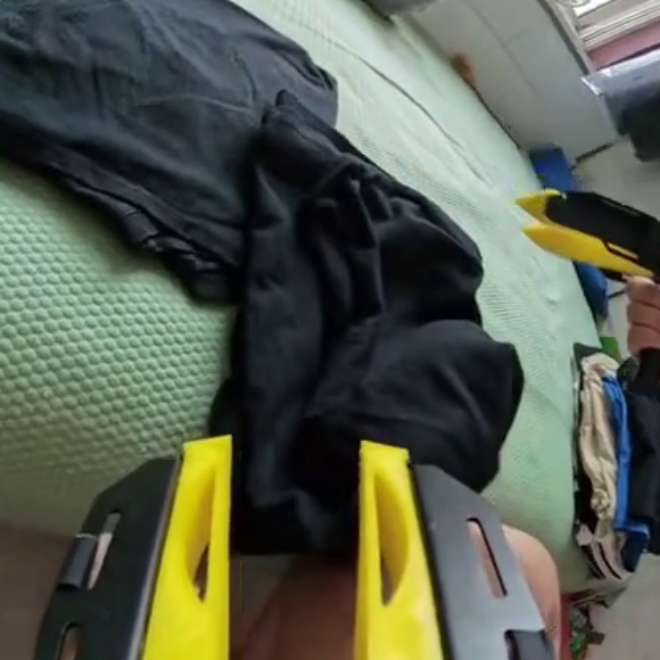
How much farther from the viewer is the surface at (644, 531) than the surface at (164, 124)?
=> 273 mm.
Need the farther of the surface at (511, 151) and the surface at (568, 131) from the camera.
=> The surface at (568, 131).
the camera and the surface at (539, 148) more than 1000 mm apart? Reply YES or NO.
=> YES.
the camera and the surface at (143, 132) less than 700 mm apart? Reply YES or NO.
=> YES.
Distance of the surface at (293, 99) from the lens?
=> 468 mm.
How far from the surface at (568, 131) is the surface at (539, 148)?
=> 174 mm.
